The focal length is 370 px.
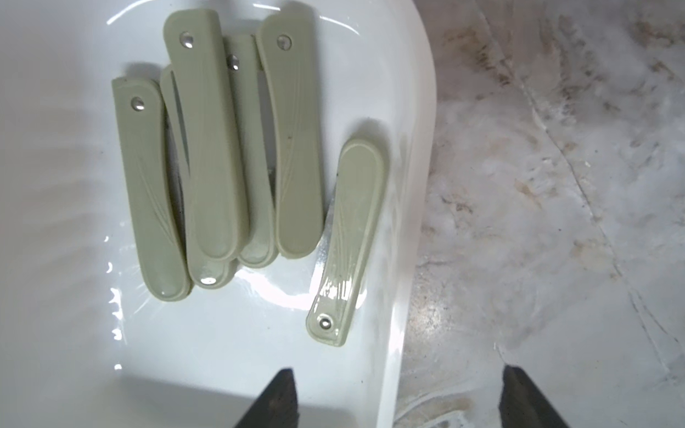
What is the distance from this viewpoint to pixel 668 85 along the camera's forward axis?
0.456ft

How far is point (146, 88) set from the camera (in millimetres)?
174

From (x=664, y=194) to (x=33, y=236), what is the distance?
0.279 meters

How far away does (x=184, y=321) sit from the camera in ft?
0.705

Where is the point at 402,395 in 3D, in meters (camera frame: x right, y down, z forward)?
(0.035, 0.092, 0.209)

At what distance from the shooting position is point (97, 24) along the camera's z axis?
6.80 inches

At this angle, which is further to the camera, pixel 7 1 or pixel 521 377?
pixel 7 1

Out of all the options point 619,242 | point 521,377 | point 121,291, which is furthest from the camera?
point 121,291

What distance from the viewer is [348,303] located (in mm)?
184

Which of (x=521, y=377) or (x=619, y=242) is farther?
(x=619, y=242)

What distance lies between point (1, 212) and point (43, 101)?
0.139ft

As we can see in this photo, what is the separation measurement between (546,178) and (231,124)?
0.477 feet

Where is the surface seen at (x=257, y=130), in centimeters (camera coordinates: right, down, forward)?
(-3.6, -3.5, 16.7)

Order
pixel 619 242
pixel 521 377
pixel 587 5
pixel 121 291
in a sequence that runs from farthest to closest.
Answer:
pixel 121 291 > pixel 619 242 > pixel 587 5 > pixel 521 377

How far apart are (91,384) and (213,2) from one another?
18.6 centimetres

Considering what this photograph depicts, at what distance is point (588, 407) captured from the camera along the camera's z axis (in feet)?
0.628

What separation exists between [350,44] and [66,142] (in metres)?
0.130

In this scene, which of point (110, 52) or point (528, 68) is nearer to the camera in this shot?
point (528, 68)

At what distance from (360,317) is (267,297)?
0.049m

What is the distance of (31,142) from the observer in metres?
0.168

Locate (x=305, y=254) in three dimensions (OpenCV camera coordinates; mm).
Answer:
(-15, 17, 181)

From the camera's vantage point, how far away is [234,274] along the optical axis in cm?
19.3

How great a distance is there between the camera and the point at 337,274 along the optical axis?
0.591ft
